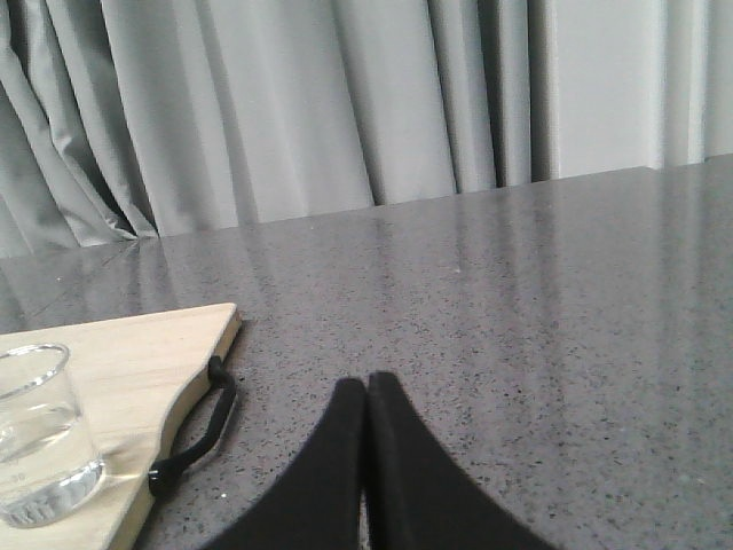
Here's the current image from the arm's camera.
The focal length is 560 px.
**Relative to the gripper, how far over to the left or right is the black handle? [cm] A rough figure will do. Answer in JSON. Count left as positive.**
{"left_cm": 9}

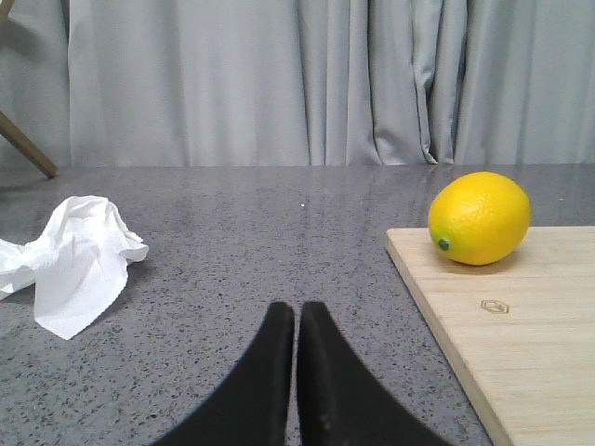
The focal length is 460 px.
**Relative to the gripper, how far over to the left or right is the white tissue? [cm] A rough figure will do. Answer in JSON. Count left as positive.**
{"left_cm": 16}

